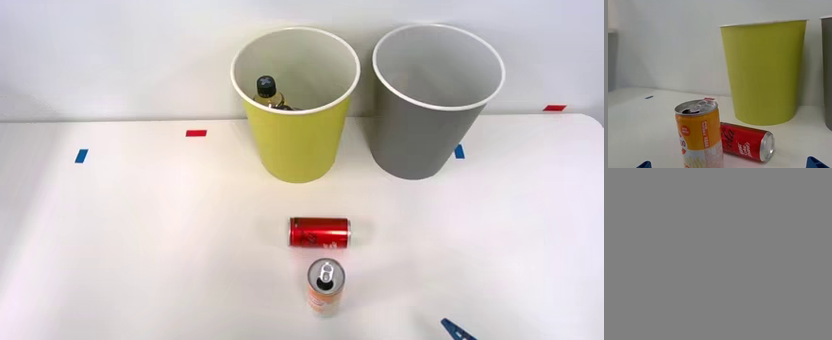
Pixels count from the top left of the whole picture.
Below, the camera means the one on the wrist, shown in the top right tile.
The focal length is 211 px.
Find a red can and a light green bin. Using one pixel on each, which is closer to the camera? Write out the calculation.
Red can: pixel (747, 141), depth ≈ 34.5 cm
Light green bin: pixel (763, 72), depth ≈ 44.4 cm
Depths: 34.5 < 44.4
Closer to the camera: red can
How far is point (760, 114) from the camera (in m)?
0.486
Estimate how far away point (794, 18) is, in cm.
53.5
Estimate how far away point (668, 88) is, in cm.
84.9
